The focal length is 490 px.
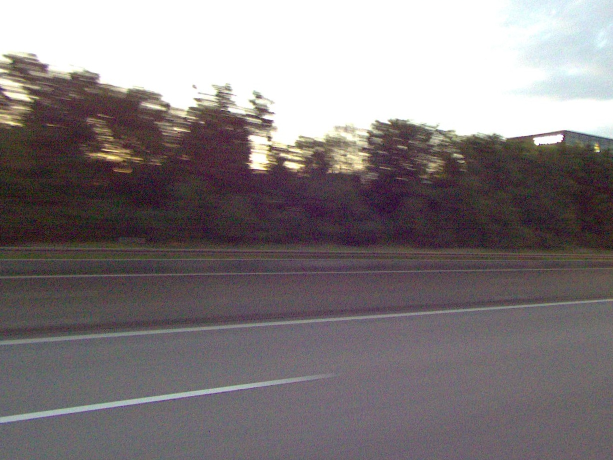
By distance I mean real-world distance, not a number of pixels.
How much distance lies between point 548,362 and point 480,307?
18.1 feet

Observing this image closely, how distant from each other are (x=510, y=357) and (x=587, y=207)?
6202 centimetres

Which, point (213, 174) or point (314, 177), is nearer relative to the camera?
point (213, 174)

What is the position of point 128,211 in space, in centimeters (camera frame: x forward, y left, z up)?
(3438, 1206, 118)

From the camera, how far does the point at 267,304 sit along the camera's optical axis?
31.9 feet

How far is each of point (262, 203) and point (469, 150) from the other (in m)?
24.6

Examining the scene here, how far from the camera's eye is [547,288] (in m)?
13.6

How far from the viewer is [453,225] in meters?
47.0

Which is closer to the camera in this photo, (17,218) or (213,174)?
(17,218)

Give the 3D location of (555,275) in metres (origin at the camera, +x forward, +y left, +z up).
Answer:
(13.86, -7.27, -1.28)

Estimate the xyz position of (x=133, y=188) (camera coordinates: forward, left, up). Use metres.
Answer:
(36.70, 12.48, 2.89)

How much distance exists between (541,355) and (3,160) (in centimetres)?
3255

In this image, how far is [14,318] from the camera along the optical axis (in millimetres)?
7826

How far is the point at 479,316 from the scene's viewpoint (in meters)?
10.3

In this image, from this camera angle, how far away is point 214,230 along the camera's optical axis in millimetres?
35223

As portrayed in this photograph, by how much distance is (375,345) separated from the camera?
727cm

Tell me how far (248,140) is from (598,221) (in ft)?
151

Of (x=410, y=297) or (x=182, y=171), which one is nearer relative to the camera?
(x=410, y=297)

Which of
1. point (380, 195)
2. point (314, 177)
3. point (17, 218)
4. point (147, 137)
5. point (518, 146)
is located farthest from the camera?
point (518, 146)

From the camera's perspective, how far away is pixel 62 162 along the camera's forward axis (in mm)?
31494

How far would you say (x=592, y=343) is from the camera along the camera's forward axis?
7.47 metres

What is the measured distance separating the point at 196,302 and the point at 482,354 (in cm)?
511

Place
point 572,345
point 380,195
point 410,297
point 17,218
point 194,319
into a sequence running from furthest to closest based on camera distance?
point 380,195
point 17,218
point 410,297
point 194,319
point 572,345
